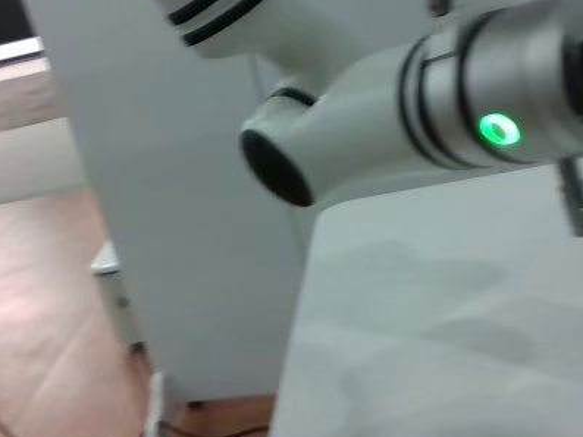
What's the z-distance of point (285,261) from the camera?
about 1.55 meters
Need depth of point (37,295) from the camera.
about 2.50 meters
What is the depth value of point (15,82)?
about 4.33 meters
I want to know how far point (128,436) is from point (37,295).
about 0.87 meters
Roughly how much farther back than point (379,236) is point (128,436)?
about 1.15 meters
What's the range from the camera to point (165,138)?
about 1.47 meters
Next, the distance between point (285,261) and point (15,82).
about 3.17 meters
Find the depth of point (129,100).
about 1.45 meters
